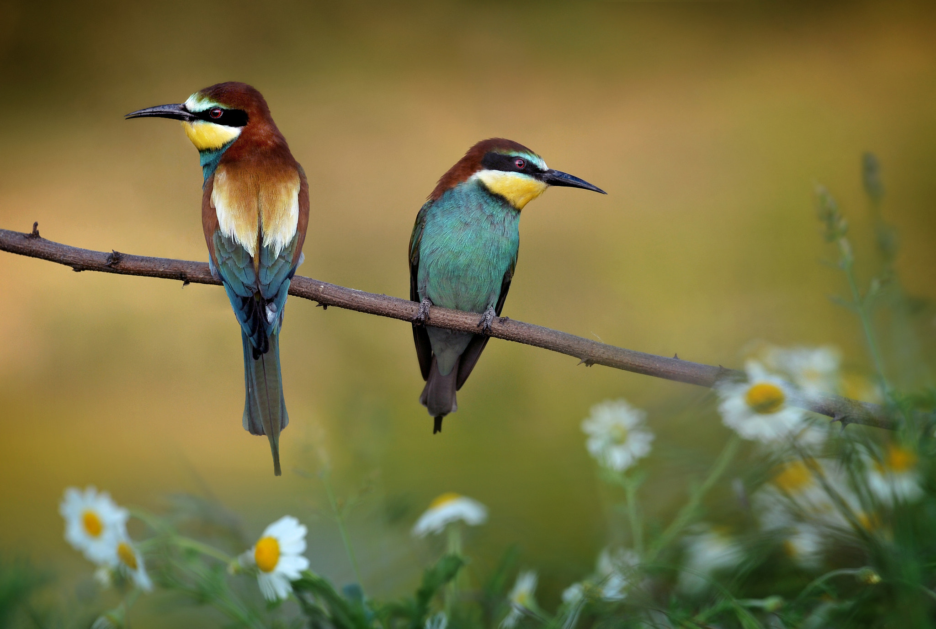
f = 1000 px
depth reading for the bee-eater bird @ (247, 228) ... 57.9 cm
the surface at (690, 433)/the surface at (426, 240) farther from lens ... the surface at (426, 240)
the surface at (240, 176) z-depth ... 59.3 cm
the surface at (273, 217) distance from viewpoint ... 58.4 cm
line length the bee-eater bird @ (247, 228) to the surface at (240, 176) ... 3.6 cm
